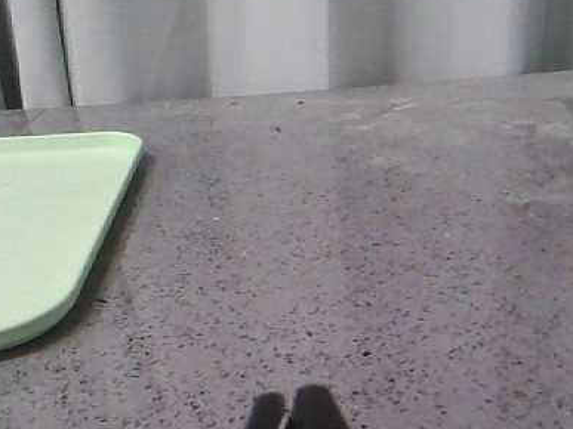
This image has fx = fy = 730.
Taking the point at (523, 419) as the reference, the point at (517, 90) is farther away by 370 mm.
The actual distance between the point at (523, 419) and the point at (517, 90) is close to 422 mm.
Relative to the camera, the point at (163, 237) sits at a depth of 386 mm.
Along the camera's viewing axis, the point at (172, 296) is 326 mm out.
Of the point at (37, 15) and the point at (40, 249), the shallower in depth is the point at (40, 249).
